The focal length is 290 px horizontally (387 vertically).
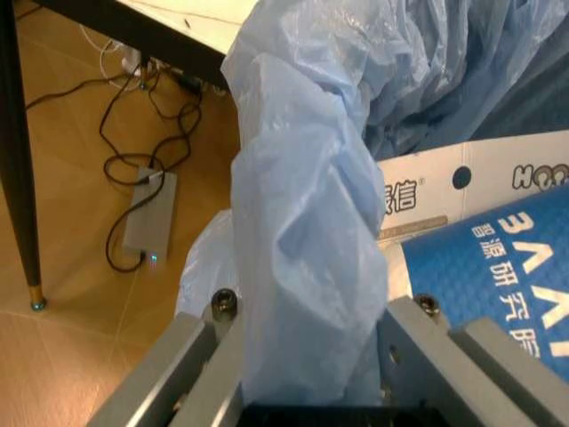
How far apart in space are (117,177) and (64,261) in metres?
0.277

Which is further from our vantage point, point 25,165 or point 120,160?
point 120,160

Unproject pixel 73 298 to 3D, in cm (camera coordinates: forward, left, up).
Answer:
(83.6, 60.7, -18.2)

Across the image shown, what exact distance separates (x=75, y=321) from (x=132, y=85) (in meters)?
0.767

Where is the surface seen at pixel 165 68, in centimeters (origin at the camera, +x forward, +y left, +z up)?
(134.7, 54.3, 50.8)

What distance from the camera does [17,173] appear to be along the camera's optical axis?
524mm

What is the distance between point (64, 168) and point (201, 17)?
3.115 feet

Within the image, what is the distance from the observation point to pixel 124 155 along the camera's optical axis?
3.566 feet

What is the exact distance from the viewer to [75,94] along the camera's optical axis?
1.117 meters

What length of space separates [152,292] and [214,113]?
0.691 metres

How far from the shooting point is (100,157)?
1047mm

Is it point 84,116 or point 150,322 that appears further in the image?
point 84,116

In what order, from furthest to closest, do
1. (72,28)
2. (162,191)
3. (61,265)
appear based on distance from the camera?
(72,28)
(162,191)
(61,265)

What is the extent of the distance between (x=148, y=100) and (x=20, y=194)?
2.500 feet

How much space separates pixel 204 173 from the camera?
3.907 ft

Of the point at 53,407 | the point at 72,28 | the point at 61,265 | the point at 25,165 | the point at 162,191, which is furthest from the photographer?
the point at 72,28

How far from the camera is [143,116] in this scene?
119.4 centimetres

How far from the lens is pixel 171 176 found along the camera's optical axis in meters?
1.086

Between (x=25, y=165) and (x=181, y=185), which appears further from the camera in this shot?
(x=181, y=185)

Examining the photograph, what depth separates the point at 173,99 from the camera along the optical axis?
4.245ft

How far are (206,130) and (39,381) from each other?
863 mm

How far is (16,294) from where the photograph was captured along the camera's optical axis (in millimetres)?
790

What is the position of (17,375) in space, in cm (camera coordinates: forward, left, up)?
(72.3, 66.4, -30.2)
